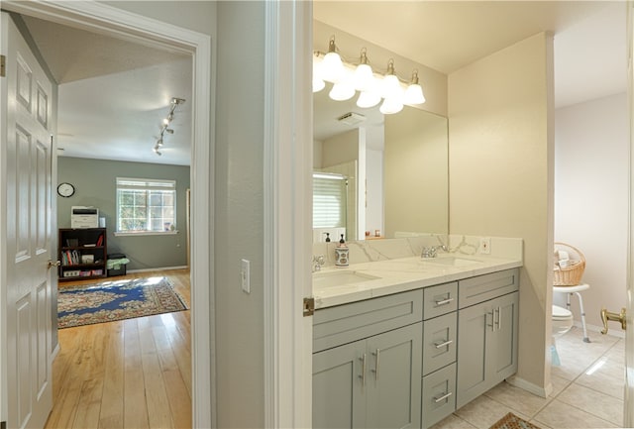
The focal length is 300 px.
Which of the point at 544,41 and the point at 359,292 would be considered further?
the point at 544,41

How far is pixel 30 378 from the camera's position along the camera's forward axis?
153cm

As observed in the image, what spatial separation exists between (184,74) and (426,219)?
237cm

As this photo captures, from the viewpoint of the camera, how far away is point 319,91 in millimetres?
1902

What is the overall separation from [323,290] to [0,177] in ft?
4.59

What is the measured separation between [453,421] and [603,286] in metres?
2.52

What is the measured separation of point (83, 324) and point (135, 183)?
148 inches

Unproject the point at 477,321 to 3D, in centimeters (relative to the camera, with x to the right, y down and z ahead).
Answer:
(98, 65, 184)

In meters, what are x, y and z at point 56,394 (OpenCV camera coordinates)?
(-1.77, 1.23, 2.05)

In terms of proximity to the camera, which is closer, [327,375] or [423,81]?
[327,375]

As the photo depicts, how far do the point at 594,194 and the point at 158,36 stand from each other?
4.04 meters

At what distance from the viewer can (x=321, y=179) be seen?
1973mm

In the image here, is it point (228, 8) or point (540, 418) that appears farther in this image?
point (540, 418)

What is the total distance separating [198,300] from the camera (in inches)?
53.8

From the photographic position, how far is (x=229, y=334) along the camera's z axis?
1229mm

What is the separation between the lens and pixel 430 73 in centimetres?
250

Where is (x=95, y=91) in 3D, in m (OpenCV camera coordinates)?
(-2.10, -1.17, 2.86)

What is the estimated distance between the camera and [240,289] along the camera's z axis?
1.12 metres

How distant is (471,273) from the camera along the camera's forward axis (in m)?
1.78

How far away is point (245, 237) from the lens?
1068mm

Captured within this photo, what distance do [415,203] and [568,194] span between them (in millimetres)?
2121

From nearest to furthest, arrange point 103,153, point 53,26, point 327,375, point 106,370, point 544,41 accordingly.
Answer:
1. point 327,375
2. point 53,26
3. point 544,41
4. point 106,370
5. point 103,153

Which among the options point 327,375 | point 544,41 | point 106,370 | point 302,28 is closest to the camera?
point 302,28
